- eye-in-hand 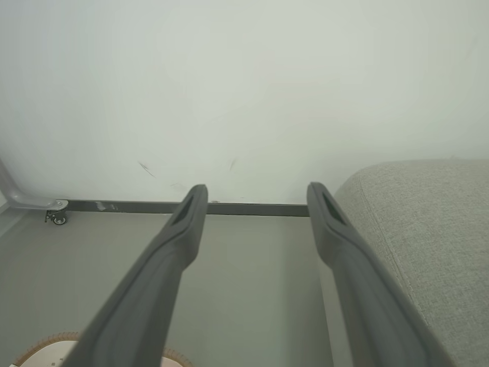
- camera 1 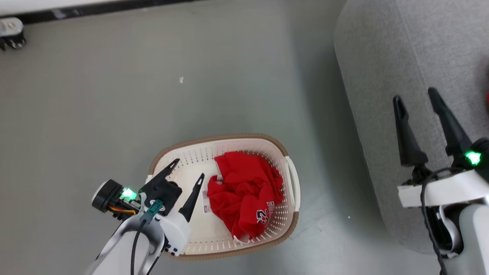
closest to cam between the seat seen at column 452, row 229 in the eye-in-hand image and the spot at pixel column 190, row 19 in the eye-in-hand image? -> The seat seen at column 452, row 229 in the eye-in-hand image
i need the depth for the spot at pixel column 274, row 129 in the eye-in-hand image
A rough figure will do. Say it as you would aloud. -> Twenty-four inches
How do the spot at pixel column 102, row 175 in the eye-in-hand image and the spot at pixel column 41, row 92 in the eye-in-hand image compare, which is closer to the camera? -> The spot at pixel column 41, row 92 in the eye-in-hand image
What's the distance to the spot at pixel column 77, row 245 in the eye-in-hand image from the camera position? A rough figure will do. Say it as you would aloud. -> Twenty-eight inches
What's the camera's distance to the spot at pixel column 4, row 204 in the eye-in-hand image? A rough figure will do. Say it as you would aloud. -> Thirty inches
